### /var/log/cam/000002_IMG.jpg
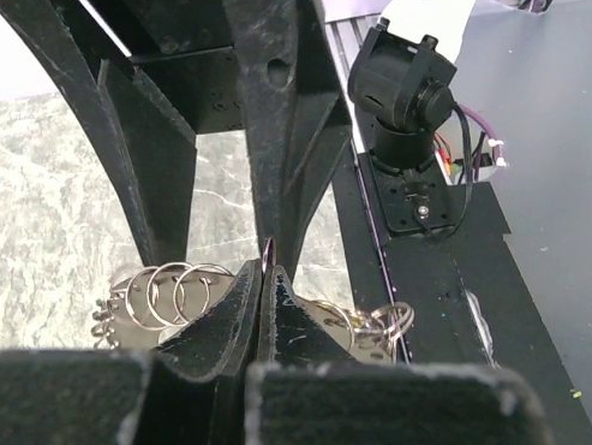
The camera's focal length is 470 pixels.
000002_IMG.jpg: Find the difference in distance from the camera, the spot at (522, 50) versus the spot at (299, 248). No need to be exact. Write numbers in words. Forty-four centimetres.
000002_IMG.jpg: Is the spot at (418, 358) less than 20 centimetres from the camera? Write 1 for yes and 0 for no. 0
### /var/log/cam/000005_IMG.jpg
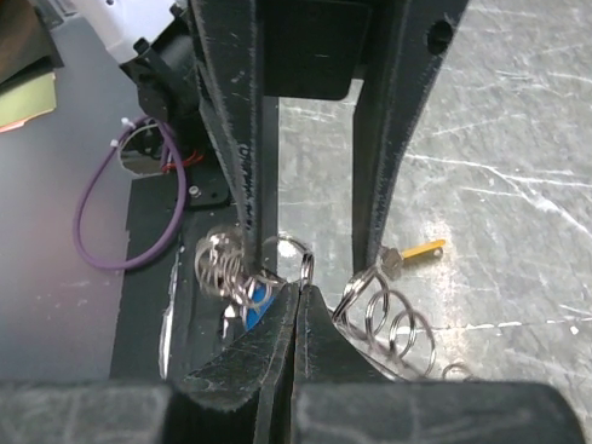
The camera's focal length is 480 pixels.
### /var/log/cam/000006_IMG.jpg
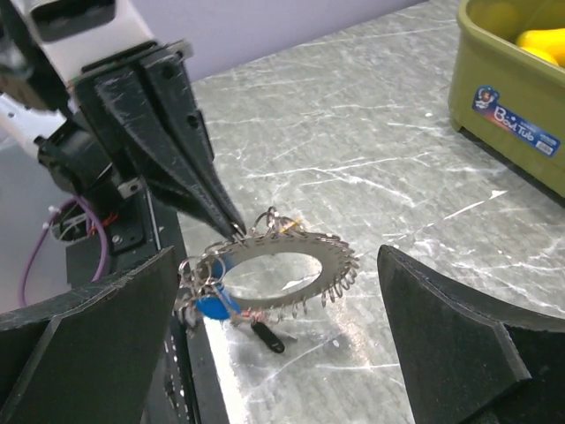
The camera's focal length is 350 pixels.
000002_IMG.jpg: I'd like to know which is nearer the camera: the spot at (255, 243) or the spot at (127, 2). The spot at (127, 2).
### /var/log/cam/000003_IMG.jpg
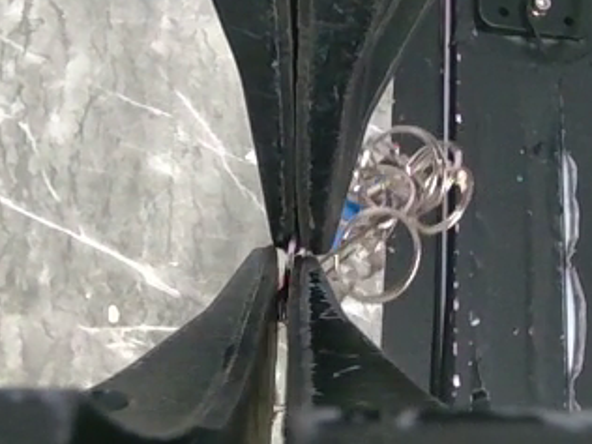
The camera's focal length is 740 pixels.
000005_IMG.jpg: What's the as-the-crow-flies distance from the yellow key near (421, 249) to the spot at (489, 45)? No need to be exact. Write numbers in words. Twenty-nine centimetres.
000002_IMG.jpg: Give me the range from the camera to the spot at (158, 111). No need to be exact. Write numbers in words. Eighteen centimetres.
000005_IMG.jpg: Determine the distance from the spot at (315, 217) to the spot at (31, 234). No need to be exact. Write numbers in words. Thirty-two centimetres.
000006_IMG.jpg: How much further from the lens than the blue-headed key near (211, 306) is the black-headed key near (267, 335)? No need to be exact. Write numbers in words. Twelve centimetres.
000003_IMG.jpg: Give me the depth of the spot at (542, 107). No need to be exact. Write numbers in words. Forty-one centimetres.
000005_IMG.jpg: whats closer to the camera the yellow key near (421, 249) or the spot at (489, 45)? The yellow key near (421, 249).
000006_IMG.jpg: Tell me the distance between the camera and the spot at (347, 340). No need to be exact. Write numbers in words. Thirty-eight centimetres.
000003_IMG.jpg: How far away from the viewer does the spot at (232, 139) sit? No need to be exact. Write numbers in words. Thirty-nine centimetres.
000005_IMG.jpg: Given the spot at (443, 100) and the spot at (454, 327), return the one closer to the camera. The spot at (454, 327).
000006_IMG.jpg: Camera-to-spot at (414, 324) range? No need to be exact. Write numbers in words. Eleven centimetres.
